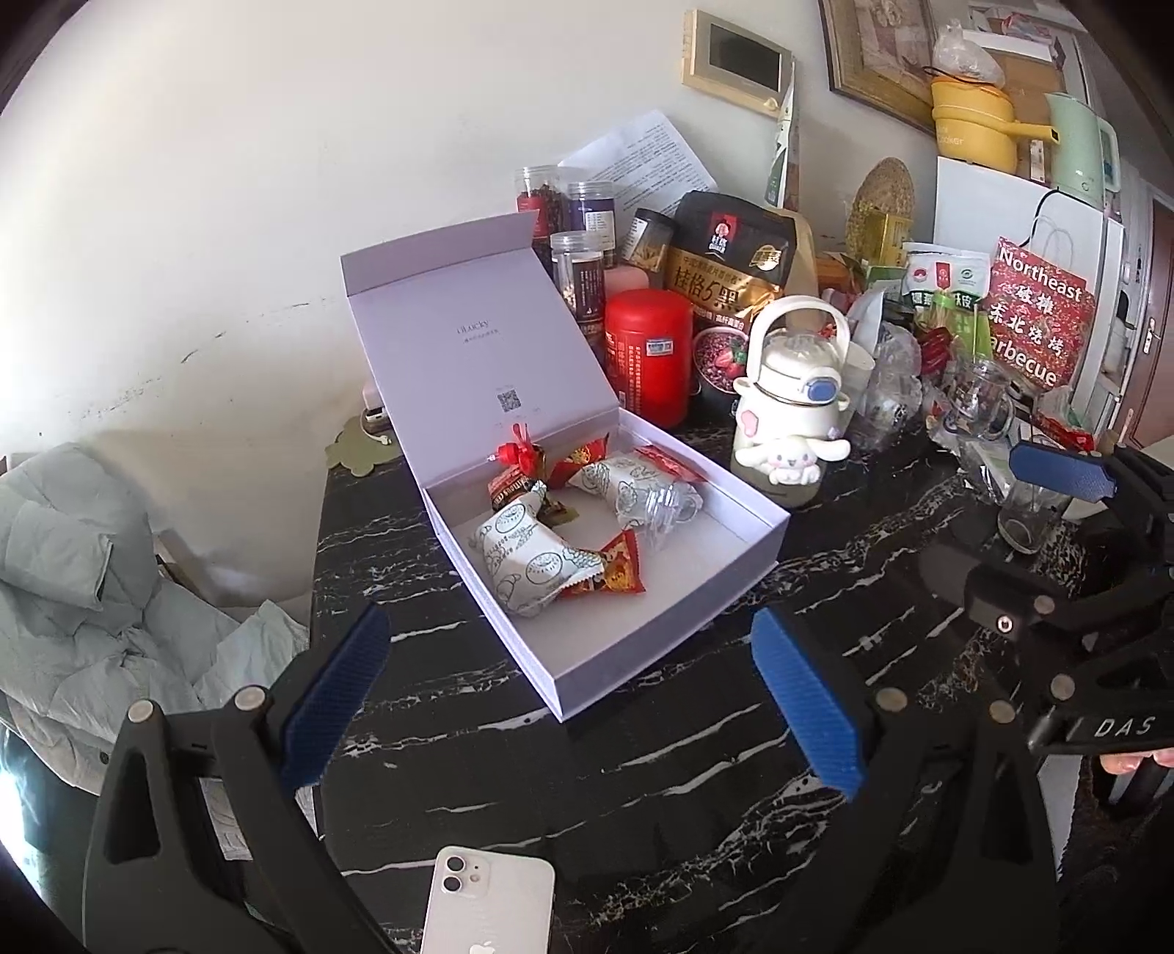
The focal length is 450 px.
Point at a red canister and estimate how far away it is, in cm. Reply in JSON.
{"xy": [646, 323], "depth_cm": 45.6}
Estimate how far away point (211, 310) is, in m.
0.455
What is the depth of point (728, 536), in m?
0.388
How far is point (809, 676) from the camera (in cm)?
7.6
